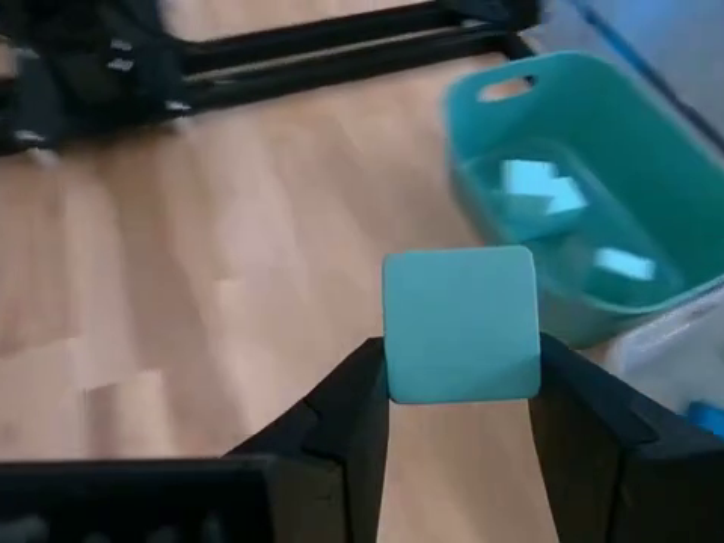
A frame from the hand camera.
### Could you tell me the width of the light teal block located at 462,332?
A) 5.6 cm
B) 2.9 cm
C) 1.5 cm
B

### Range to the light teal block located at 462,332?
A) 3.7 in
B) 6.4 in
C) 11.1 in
A

